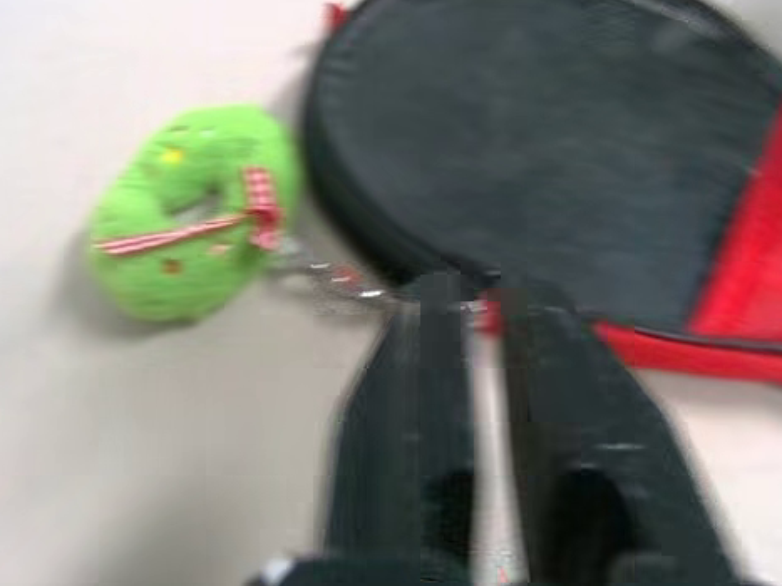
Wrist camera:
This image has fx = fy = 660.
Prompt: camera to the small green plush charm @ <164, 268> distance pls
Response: The camera is 170 millimetres from the small green plush charm @ <164, 268>.

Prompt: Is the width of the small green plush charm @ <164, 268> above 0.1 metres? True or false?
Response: false

